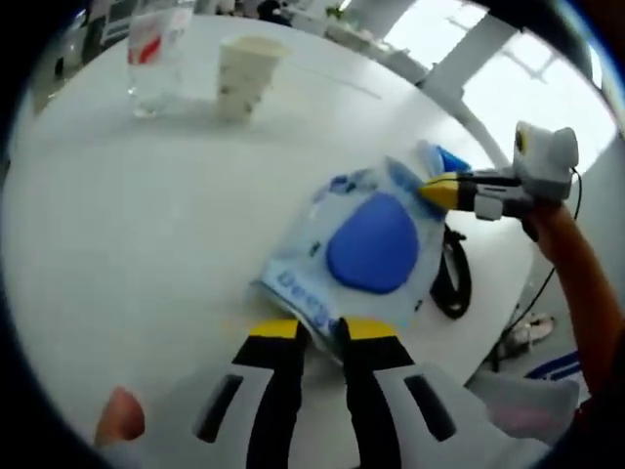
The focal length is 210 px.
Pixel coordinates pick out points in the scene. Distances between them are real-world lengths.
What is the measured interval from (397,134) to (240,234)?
13.24 inches

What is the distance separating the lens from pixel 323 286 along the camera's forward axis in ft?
0.437

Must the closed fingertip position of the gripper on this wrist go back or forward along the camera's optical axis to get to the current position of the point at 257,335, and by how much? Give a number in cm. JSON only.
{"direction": "back", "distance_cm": 3.5}

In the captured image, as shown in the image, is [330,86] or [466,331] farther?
[330,86]

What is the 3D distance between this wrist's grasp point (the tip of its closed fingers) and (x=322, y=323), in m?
0.013

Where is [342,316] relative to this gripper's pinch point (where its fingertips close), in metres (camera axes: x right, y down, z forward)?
(0.017, 0.007, 0.005)

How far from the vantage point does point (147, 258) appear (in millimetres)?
95

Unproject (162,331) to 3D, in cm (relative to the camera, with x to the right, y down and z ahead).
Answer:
(-9.1, 5.9, 8.2)

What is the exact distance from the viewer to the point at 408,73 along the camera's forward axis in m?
1.802

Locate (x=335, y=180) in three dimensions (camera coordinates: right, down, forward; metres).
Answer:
(0.013, -0.045, 0.187)

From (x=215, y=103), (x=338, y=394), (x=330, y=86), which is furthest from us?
(x=330, y=86)

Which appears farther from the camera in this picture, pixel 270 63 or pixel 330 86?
pixel 330 86

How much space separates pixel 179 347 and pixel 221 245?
2.81 inches

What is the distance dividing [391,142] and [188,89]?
1.009ft

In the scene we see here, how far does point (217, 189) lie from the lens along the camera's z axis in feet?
0.457

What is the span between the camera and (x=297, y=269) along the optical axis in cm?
13.0

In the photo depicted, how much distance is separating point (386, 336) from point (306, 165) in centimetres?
16.0

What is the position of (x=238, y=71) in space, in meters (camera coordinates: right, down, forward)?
(-0.069, -0.131, 0.126)

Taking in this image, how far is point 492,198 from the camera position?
14.9 centimetres

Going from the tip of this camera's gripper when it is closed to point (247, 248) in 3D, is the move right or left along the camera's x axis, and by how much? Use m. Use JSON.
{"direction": "left", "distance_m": 0.046}

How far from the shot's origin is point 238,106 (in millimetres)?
162

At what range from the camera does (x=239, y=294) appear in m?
0.116

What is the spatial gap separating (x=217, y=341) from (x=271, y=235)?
8.0 cm

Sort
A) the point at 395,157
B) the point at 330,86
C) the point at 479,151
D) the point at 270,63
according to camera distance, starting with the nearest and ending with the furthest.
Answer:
the point at 270,63 < the point at 395,157 < the point at 330,86 < the point at 479,151

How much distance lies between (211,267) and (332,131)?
8.23 inches

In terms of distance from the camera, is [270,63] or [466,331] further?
[466,331]

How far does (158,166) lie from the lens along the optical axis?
0.122 m
